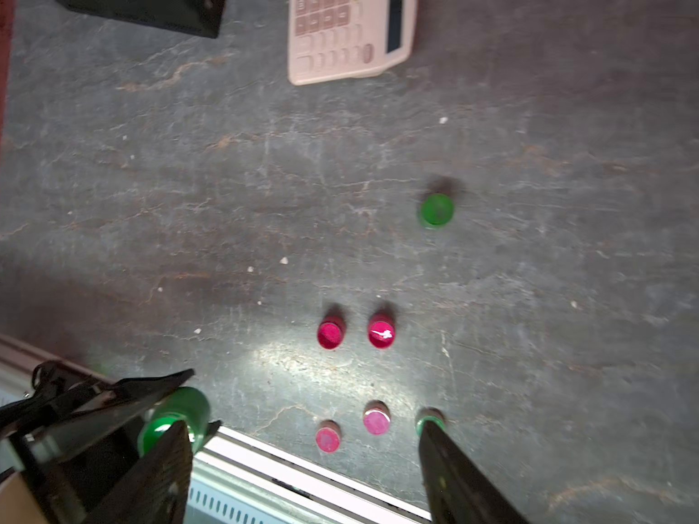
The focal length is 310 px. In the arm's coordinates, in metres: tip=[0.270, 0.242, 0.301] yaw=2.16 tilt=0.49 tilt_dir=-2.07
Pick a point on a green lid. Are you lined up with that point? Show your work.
Green lid: at (437, 209)
Spot straight below the gripper: (364, 302)
Error right in the picture: about 0.076 m
Error up in the picture: about 0.099 m
Picture right, in the arm's axes = (cos(yaw), sin(yaw)) = (cos(2.16), sin(2.16)) = (-0.556, 0.831)
Picture up, in the arm's axes = (-sin(yaw), cos(yaw)) = (-0.831, -0.556)
Move = error right * picture right + error up * picture up = 0.076 * (-0.556, 0.831) + 0.099 * (-0.831, -0.556) = (-0.125, 0.008) m
Target = tip + move = (0.270, 0.242) + (-0.125, 0.008) = (0.145, 0.250) m
Length of the move = sqrt((-0.125)^2 + 0.008^2) = 0.125 m
Lined up (within 0.02 m)? 0.125 >= 0.02, so no
